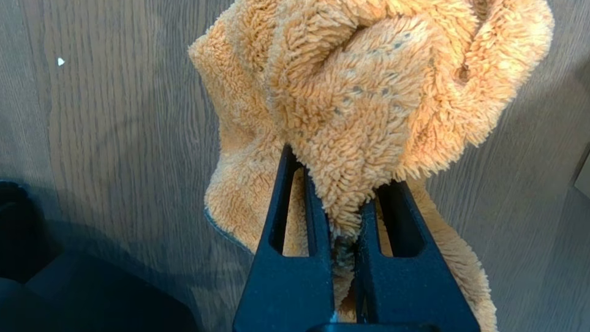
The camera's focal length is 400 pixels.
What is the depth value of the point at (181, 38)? 38.4 centimetres
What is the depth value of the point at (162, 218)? 48.7 centimetres
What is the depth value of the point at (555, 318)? 52.1 centimetres
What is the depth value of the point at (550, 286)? 49.7 centimetres
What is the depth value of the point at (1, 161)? 46.1 centimetres
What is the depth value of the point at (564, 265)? 47.9 centimetres
